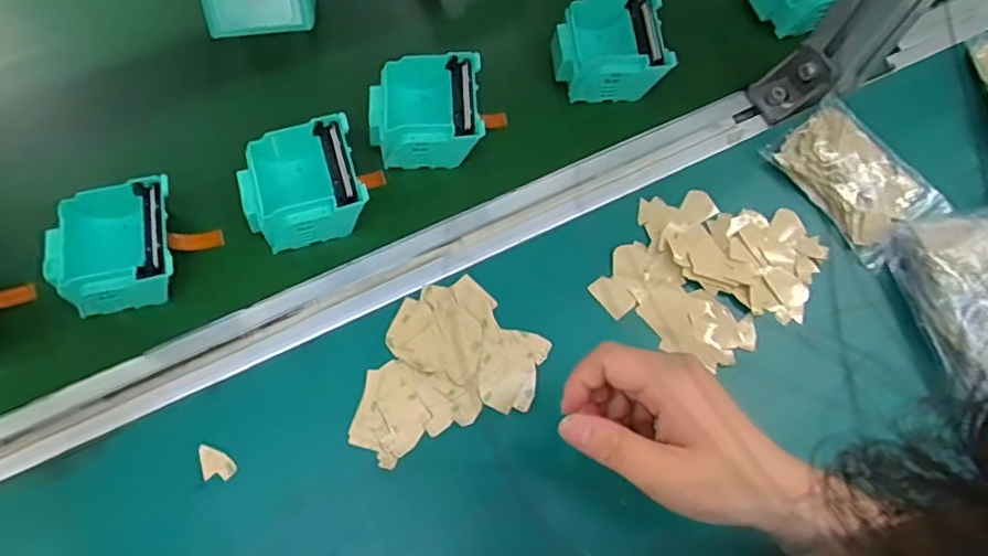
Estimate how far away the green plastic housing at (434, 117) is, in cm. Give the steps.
Edge pixels: (368, 123), (485, 123)
True size ≈ 8.5 cm
Size in pixels = 485 - 368 = 117 px
Focal length ≈ 630 px
Depth = focal length · true size / size in pixels = 630 · 8.5 / 117 = 45.8 cm
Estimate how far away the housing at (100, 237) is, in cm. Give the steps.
Edge pixels: (108, 185), (108, 314)
True size ≈ 8.3 cm
Size in pixels = 314 - 185 = 129 px
Depth = focal length · true size / size in pixels = 630 · 8.3 / 129 = 40.5 cm
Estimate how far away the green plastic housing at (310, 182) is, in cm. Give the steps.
Edge pixels: (247, 222), (366, 186)
True size ≈ 8.5 cm
Size in pixels = √((366 - 247)² + (222 - 186)²) = 124 px
Depth = focal length · true size / size in pixels = 630 · 8.5 / 124 = 43.2 cm
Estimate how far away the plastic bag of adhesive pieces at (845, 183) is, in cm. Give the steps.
Edge pixels: (827, 97), (937, 214)
True size ≈ 11.3 cm
Size in pixels = √((937 - 827)² + (214 - 97)²) = 161 px
Depth = focal length · true size / size in pixels = 630 · 11.3 / 161 = 44.2 cm
